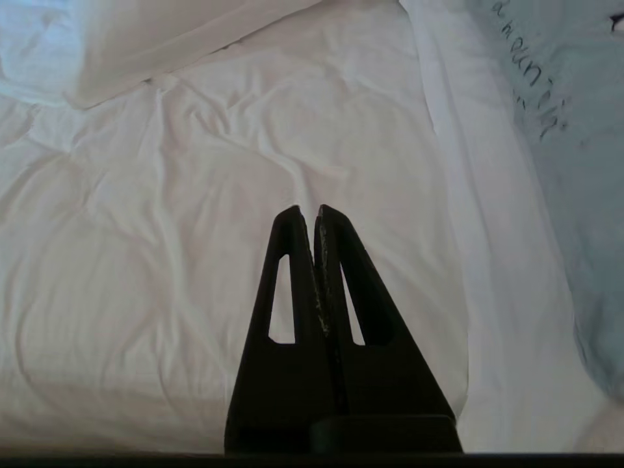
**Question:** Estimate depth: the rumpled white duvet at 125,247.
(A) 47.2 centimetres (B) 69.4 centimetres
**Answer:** (A) 47.2 centimetres

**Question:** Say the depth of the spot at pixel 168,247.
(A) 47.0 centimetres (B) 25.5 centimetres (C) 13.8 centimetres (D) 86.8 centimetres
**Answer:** (A) 47.0 centimetres

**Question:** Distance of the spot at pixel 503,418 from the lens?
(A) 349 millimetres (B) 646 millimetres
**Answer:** (A) 349 millimetres

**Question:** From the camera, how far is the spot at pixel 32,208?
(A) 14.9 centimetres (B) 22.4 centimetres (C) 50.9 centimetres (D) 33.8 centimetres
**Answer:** (C) 50.9 centimetres

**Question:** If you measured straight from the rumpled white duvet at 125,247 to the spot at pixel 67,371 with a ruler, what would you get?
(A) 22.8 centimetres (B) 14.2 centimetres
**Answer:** (B) 14.2 centimetres

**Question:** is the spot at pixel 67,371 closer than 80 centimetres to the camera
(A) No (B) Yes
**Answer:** (B) Yes

